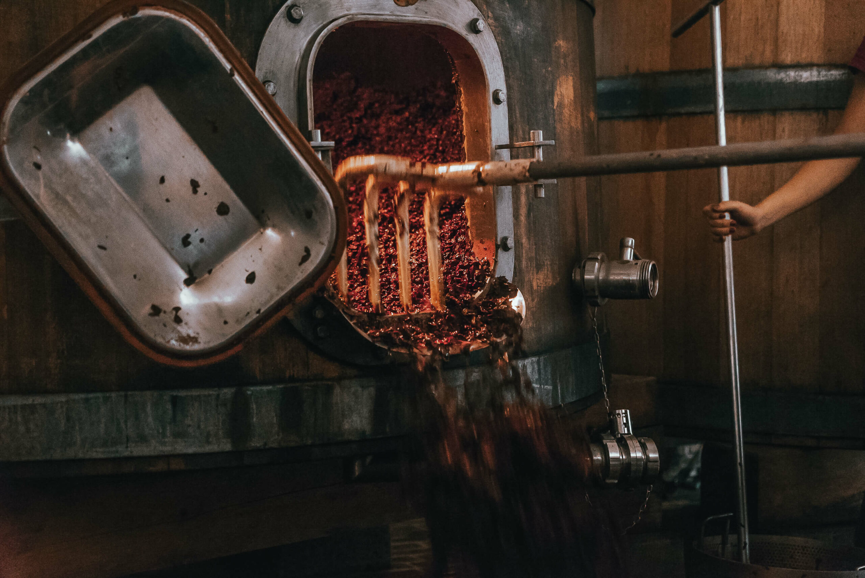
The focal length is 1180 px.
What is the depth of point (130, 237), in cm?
170.9
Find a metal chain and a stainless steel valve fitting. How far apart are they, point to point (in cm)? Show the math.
Metal chain: at (610, 415), depth ~ 203.0 cm
Stainless steel valve fitting: at (617, 276), depth ~ 202.5 cm
Gap in the image plane ~ 24.0 cm
Depth gap = 203.0 - 202.5 = 0.5 cm
Straight-line distance = sqrt(gap in the image plane**2 + depth gap**2) = sqrt(24.0**2 + 0.5**2) = 24.0 cm
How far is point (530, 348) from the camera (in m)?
1.97
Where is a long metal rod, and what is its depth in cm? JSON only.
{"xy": [728, 299], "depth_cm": 213.3}
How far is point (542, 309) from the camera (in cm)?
198.9
